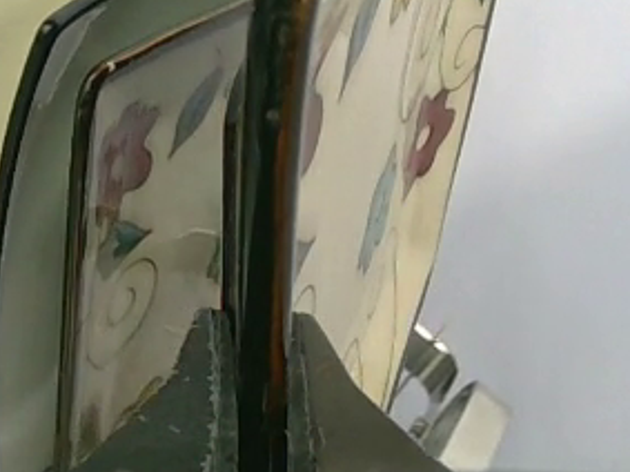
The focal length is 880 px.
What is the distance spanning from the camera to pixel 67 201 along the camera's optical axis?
224 millimetres

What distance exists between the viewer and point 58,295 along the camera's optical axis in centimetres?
24.7

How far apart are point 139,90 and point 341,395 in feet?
0.492

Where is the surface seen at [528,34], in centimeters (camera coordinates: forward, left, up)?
(53.8, -13.1, 12.4)

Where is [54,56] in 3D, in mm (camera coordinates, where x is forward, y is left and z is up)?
(207, 63, 43)

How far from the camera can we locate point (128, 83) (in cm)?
22.3

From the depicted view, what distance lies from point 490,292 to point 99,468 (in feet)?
1.916

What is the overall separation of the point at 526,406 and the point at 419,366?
0.252 m

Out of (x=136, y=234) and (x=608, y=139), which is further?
(x=608, y=139)

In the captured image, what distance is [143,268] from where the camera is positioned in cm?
29.1

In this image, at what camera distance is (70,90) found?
21.6 cm

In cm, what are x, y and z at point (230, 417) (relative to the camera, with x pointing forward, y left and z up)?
(10.4, 1.0, -2.2)

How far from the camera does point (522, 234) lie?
24.22 inches

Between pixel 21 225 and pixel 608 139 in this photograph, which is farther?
pixel 608 139

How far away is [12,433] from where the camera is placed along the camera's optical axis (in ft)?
0.917

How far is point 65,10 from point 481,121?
1.336ft

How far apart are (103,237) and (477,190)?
0.399 meters

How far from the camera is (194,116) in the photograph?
0.909 ft

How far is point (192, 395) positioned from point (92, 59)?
0.465 feet

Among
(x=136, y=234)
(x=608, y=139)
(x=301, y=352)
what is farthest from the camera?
(x=608, y=139)

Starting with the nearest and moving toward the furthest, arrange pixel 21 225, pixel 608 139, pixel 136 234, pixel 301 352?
pixel 301 352 → pixel 21 225 → pixel 136 234 → pixel 608 139

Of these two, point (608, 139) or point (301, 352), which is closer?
point (301, 352)

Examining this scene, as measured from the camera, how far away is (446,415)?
1.350ft
